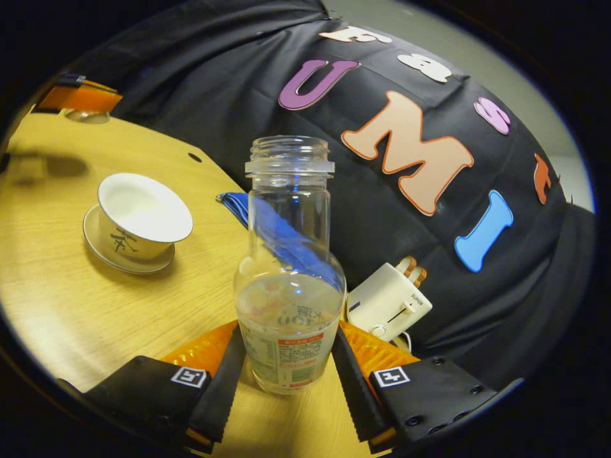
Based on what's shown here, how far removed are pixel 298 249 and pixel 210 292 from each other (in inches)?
6.44

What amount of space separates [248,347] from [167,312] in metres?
0.096

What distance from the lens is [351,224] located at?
0.592 metres

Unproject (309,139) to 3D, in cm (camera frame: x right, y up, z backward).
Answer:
(0.2, 4.5, -8.3)

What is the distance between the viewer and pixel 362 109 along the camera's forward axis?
1.807 ft

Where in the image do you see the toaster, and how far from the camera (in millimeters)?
(386, 302), 352 millimeters

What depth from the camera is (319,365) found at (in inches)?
4.07

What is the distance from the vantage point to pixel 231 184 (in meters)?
0.631

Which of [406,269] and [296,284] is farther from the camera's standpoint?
[406,269]

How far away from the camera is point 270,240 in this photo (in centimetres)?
9.2

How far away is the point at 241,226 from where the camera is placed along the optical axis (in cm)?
42.4

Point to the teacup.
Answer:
(141,216)

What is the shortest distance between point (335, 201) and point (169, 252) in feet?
1.629

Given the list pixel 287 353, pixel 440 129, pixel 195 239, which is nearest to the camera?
pixel 287 353

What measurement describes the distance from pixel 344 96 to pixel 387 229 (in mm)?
530

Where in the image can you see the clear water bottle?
(288, 267)

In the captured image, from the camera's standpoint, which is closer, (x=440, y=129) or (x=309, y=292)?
(x=309, y=292)

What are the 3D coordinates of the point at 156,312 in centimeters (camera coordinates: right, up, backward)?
(-12.6, -8.0, -12.7)

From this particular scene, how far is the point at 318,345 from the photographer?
0.300 feet

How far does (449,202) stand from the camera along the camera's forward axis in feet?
1.688
